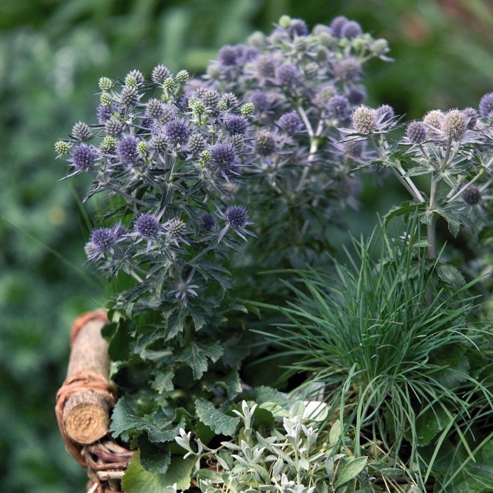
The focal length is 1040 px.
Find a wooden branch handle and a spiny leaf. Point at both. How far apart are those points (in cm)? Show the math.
Wooden branch handle: at (86, 386), depth ~ 64.9 cm
Spiny leaf: at (215, 418), depth ~ 59.8 cm
Offset across the image ~ 8.3 cm
Depth offset = 64.9 - 59.8 = 5.1 cm
Total distance = sqrt(offset across the image**2 + depth offset**2) = sqrt(8.3**2 + 5.1**2) = 9.7 cm
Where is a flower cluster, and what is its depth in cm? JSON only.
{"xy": [162, 187], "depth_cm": 59.5}
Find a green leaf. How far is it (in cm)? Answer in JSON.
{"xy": [144, 423], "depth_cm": 61.6}
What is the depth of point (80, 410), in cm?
62.9
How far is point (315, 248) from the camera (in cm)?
73.0
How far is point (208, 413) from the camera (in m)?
0.602
